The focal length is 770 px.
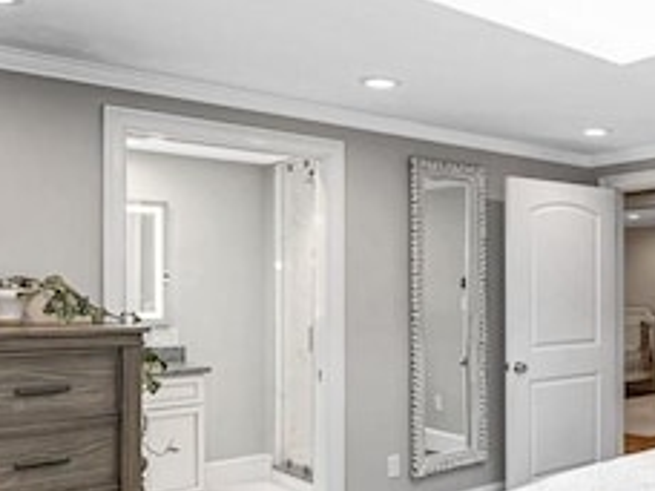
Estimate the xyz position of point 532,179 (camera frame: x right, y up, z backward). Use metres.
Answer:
(1.31, 0.42, -4.75)

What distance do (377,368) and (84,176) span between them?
5.56 ft

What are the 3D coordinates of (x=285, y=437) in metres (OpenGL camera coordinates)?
(-0.23, -1.38, -5.73)

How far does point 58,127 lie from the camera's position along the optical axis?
3.58 m

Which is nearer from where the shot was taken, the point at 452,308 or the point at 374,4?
the point at 374,4

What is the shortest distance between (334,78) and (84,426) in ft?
5.66

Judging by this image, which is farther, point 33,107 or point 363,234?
point 363,234

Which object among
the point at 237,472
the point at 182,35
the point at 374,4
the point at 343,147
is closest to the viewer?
the point at 374,4

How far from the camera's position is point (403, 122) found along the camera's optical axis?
4320 millimetres

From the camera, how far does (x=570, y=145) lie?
4760 millimetres

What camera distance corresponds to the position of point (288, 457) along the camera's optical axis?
18.7 feet

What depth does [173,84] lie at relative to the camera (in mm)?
3764

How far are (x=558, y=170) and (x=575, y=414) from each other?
163 cm

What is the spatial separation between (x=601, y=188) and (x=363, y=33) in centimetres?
263

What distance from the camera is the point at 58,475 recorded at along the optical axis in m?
2.97

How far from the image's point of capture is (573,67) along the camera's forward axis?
3.13 meters

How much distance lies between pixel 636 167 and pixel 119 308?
3.18m

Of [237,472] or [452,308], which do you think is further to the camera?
[237,472]

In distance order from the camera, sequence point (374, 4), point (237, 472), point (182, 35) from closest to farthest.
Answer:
1. point (374, 4)
2. point (182, 35)
3. point (237, 472)

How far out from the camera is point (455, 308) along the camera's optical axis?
453 centimetres

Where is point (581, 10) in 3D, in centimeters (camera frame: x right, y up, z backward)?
(99, 92, -289)

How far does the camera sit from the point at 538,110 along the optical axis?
390cm

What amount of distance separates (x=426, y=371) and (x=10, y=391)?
7.23 feet
